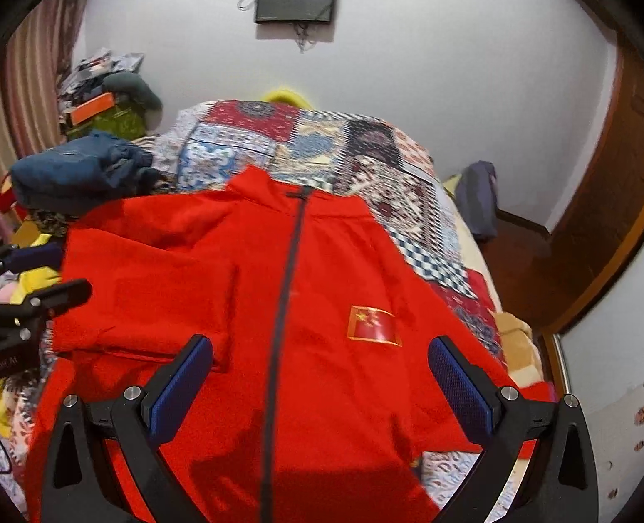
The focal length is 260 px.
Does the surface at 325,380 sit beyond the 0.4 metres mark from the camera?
No
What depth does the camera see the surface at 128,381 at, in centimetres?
16.2
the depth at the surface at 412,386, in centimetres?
21.3
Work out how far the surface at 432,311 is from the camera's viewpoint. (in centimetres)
29.0
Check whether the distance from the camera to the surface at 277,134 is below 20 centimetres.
No
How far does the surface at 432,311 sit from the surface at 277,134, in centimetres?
54.1
